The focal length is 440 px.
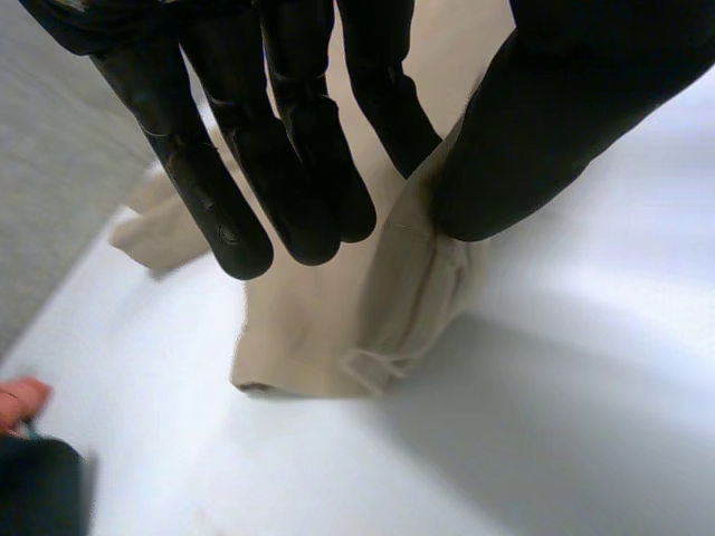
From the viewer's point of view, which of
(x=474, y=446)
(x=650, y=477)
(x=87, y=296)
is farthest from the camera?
(x=87, y=296)

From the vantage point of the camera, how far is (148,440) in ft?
1.019

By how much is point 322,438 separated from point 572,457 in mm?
118

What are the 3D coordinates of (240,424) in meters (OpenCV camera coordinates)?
(-0.071, 0.093, 0.264)

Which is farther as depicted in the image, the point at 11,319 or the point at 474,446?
the point at 11,319

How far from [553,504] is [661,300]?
89mm

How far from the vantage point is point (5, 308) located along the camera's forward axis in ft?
2.040

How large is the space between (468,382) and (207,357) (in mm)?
207

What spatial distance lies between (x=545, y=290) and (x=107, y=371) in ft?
1.264

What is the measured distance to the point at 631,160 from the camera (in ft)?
0.687

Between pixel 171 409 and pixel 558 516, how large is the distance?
0.261 meters

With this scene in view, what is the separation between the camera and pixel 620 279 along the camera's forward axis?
0.603ft

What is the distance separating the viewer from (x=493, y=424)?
0.181 metres

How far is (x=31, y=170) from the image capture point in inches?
24.13

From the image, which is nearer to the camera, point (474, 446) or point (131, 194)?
point (474, 446)

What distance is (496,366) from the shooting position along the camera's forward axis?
19.3 centimetres

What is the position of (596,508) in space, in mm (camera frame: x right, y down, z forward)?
(81, 81, 148)

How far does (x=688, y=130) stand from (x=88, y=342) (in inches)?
21.00

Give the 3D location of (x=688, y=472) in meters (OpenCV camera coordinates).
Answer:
(0.107, 0.065, 0.141)

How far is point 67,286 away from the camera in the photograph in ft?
2.096

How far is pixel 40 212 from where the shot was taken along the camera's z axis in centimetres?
62.8

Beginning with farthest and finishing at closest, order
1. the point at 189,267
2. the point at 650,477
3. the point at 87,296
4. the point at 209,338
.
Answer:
the point at 87,296 → the point at 189,267 → the point at 209,338 → the point at 650,477
